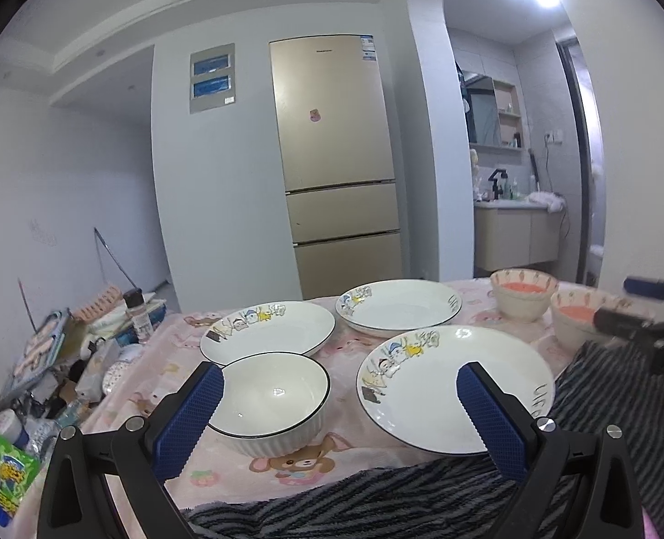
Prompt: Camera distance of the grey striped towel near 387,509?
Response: 4.7 inches.

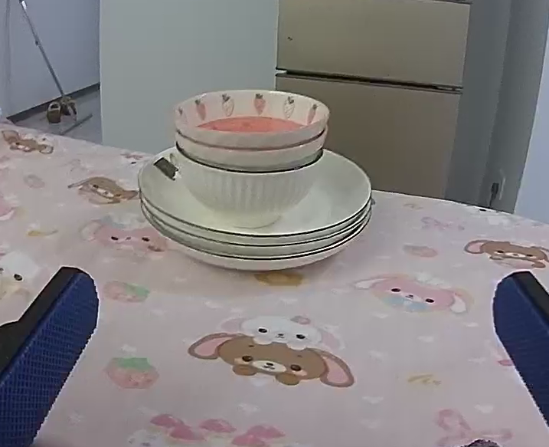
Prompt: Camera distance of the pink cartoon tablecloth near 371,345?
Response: 11.8 inches.

